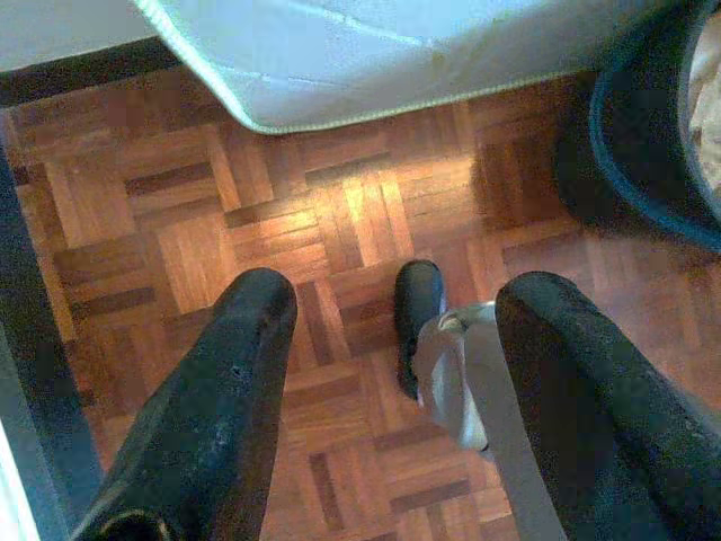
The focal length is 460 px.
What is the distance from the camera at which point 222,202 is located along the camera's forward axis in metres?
0.633

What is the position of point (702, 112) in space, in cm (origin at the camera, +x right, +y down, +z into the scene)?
(37.1, -17.4, 49.0)

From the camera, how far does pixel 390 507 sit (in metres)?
0.675

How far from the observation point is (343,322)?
65.0cm

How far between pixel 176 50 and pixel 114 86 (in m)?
0.371

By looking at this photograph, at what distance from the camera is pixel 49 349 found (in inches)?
24.34

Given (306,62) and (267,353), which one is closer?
(267,353)

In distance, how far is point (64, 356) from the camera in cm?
64.4

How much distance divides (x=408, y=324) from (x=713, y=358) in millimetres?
472

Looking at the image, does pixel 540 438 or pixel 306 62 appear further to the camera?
pixel 306 62

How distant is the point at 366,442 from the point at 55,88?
2.118 feet

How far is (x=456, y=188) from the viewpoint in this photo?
0.638 meters

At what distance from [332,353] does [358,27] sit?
436mm

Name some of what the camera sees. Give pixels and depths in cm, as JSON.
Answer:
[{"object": "floor", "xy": [170, 215], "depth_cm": 63.3}]

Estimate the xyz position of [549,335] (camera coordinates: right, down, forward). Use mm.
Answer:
(32, 11, 79)

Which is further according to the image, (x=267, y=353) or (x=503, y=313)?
(x=503, y=313)

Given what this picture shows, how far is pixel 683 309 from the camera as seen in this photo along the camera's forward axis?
26.28 inches

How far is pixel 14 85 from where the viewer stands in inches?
22.25
